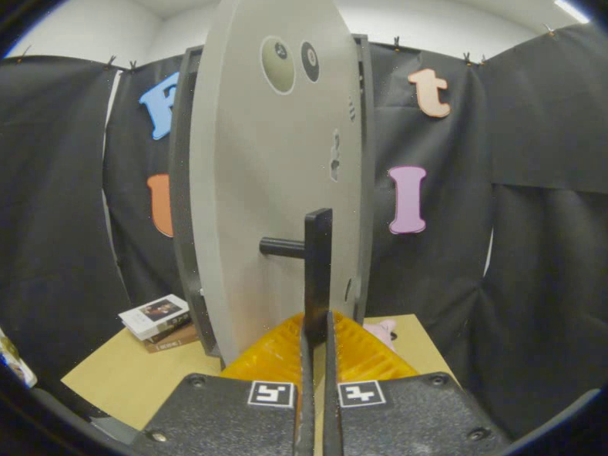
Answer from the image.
Taking depth into account, the spot at pixel (x=485, y=355) and the spot at pixel (x=215, y=356) are 1245 millimetres apart.
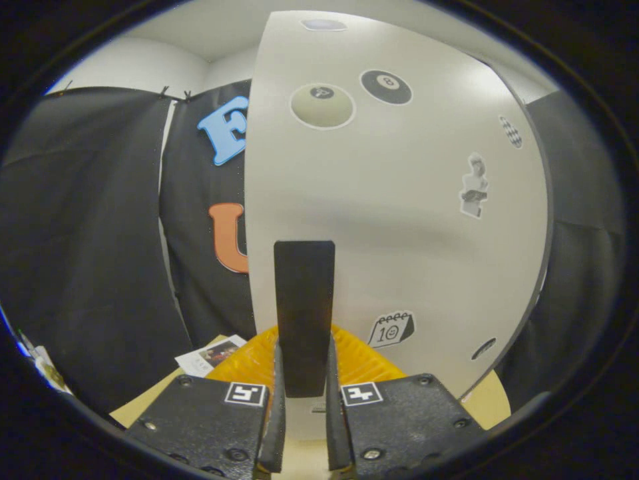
Taking depth into account, the spot at pixel (x=166, y=113) and the printed card at (x=210, y=357) are 1385 millimetres apart.
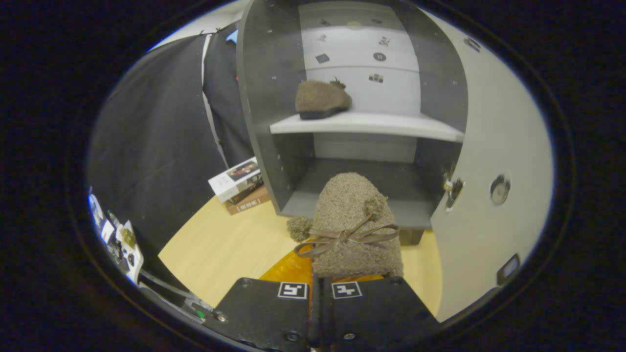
Taking depth into account, the wooden tabletop at (x=220, y=249) and the shoe cabinet at (x=266, y=122) are 449 millimetres apart.
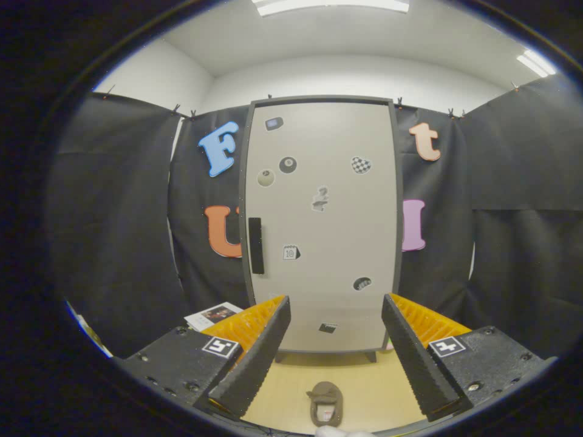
Taking depth into account, the spot at pixel (x=191, y=216) and the shut shoe cabinet at (x=321, y=224) are 943 millimetres apart.
